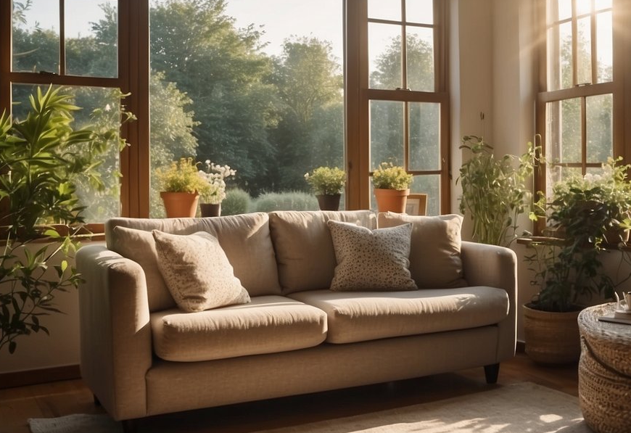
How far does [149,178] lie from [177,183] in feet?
0.84

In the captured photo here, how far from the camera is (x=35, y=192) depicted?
303 cm

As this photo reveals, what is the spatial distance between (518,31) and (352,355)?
9.13 ft

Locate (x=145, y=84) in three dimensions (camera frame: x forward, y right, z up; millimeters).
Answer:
(4337, -1015, 791)

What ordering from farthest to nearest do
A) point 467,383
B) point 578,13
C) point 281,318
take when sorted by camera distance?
point 578,13 > point 467,383 > point 281,318

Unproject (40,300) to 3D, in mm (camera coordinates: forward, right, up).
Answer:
(3221, -1207, -370)

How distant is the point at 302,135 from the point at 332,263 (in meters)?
1.12

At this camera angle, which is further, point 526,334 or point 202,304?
point 526,334

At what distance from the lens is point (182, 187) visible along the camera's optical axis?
4.21 metres

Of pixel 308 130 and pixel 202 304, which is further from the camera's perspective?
pixel 308 130

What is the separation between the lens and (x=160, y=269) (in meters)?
3.46

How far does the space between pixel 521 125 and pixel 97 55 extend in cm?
282

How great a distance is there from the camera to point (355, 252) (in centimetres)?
393

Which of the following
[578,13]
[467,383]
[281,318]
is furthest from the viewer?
[578,13]

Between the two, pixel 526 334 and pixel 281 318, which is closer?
pixel 281 318

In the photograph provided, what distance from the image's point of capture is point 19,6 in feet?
13.4

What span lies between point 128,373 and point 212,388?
37 centimetres

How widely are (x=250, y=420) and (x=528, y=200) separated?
8.34 ft

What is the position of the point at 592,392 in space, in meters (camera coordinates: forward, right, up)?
(2.98, 1.18, -0.75)

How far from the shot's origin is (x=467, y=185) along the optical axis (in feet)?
15.9

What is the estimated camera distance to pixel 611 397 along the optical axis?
2874 millimetres

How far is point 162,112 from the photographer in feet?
14.5

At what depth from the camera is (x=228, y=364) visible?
3.17m
